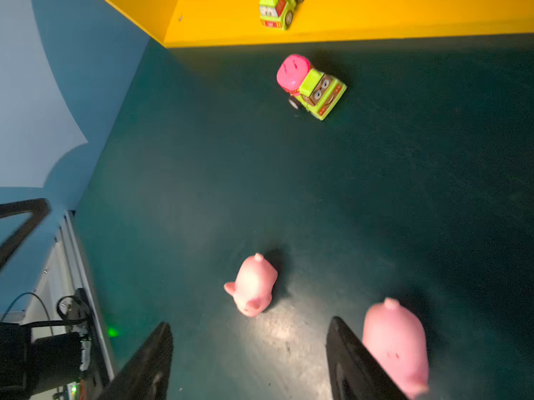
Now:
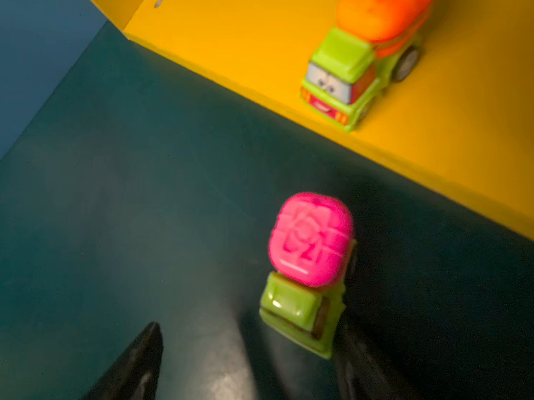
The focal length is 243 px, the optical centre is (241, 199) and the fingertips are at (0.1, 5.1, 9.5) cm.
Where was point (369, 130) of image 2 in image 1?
[293, 27]
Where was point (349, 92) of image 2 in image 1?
[276, 10]
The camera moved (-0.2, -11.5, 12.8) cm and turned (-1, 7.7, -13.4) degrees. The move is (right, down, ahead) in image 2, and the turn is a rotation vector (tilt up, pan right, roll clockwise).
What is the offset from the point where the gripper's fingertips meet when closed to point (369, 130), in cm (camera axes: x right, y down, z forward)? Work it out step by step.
Same point in image 1: (293, 27)
Lens distortion: small, but non-square pixels can throw off triangulation
Depth ≈ 10.4 cm
Right of the camera ≈ 5.4 cm
Down from the camera ≈ -2.7 cm
From the fingertips = (right, down, depth) - fingertips = (5.4, -2.7, 10.4) - (0.1, 5.1, 9.5) = (5.3, -7.8, 0.9) cm
Is that point where the fingertips would close? no
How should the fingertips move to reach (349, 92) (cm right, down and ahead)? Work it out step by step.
Same point in image 1: (276, 10)
Lens distortion: small, but non-square pixels can throw off triangulation
Depth ≈ 9.0 cm
Right of the camera ≈ 4.0 cm
Down from the camera ≈ -3.7 cm
From the fingertips = (right, down, depth) - fingertips = (4.0, -3.7, 9.0) - (0.1, 5.1, 9.5) = (3.9, -8.8, -0.5) cm
Is that point where the fingertips would close? no
